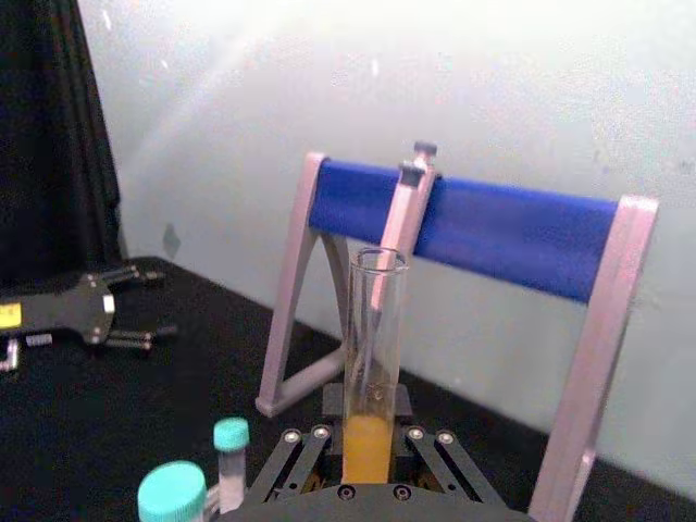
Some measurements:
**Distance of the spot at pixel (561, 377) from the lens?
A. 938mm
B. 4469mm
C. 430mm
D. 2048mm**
C.

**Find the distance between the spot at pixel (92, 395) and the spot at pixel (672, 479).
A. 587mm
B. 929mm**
A.

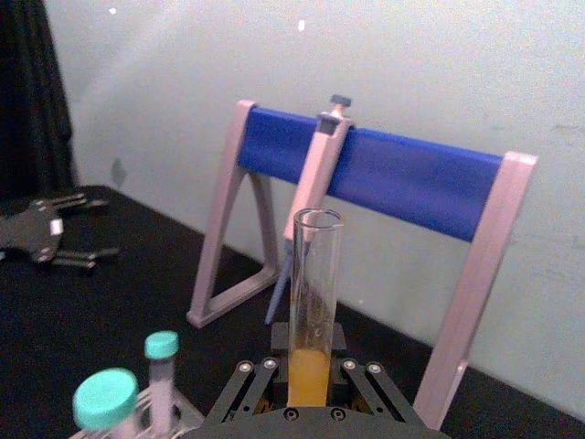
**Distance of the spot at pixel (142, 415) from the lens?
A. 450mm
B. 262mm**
B.

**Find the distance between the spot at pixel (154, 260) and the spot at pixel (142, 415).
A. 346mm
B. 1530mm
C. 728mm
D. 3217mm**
A.

